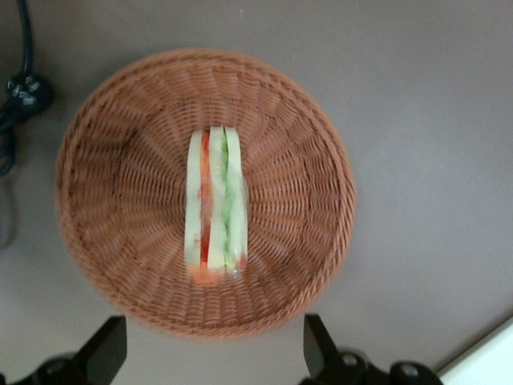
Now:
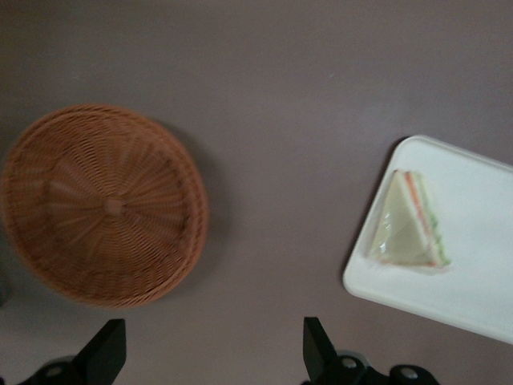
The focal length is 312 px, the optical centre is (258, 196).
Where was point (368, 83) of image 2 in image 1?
out of view
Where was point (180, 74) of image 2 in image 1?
[386, 76]
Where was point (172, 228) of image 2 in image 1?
[282, 257]
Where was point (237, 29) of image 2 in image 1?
[486, 54]
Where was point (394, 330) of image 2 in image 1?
out of view
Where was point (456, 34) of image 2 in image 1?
out of view
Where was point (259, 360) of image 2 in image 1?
out of view
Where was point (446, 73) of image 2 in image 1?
out of view
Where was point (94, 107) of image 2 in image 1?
[274, 69]
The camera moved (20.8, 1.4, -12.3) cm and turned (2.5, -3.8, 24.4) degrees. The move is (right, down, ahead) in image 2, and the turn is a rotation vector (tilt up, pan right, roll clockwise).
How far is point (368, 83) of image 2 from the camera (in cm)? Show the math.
Match in image 1: out of view, so can't triangulate
Depth by eye ~ 45.2 cm
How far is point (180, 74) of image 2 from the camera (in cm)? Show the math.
Match in image 1: (386, 76)
Lens distortion: small
Without the rotation = (386, 76) rotated by (-2.5, 3.8, -24.4) degrees = (348, 42)
Parallax in x = 348 - 180 = 168 px
Pixels from centre = 348 - 258 = 90 px
Depth = (focal length * move right - pixels from centre * move ahead) / parallax = (312 * 20.8 - 90 * (-12.3)) / 168 = (6489.6 - (-1107)) / 168 = 7596.6 / 168 = 45.2 cm
